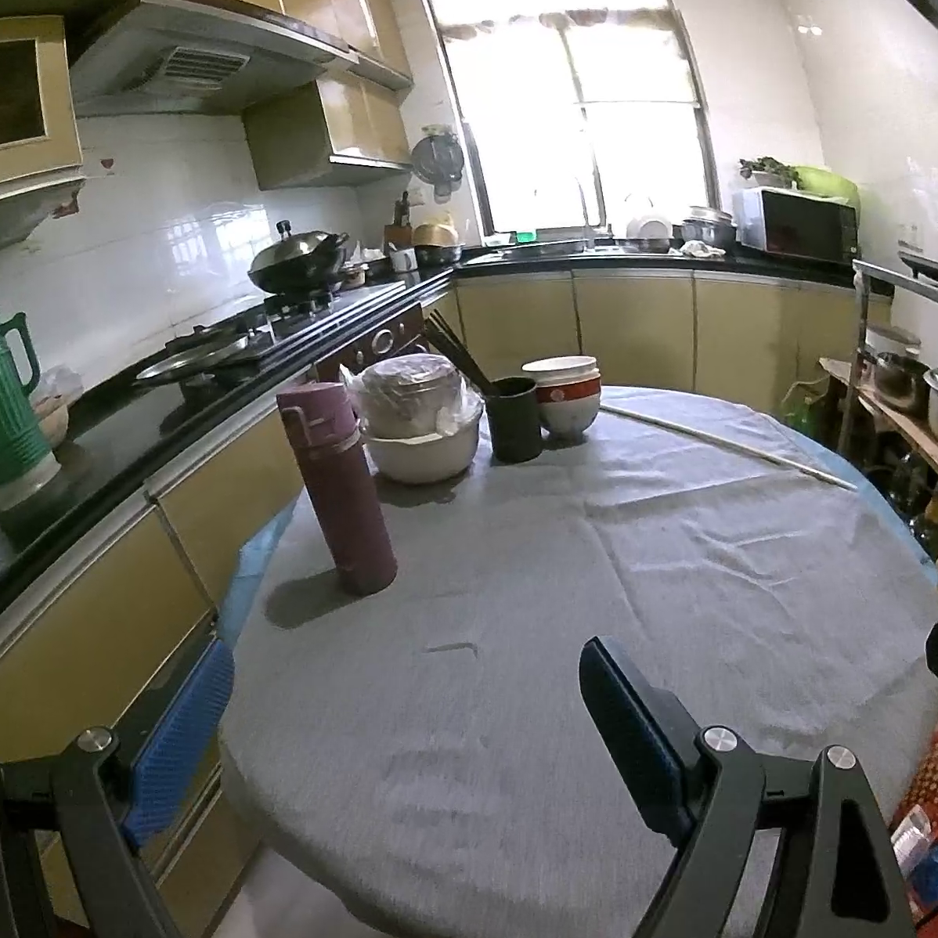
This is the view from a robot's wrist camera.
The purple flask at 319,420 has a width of 0.06 metres.
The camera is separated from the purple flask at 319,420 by 0.40 metres.
